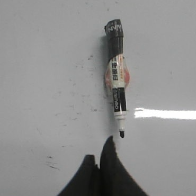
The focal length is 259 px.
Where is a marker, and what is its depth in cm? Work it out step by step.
Pixel: (117, 83)
Edge pixels: (117, 19), (117, 119)
Apparent size = 119 - 19 = 100 px
True size ≈ 11.6 cm
Distance = focal length · true size / apparent size = 259 · 11.6 / 100 = 30.0 cm
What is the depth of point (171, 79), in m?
0.32
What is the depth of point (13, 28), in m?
0.34
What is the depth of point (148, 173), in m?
0.32
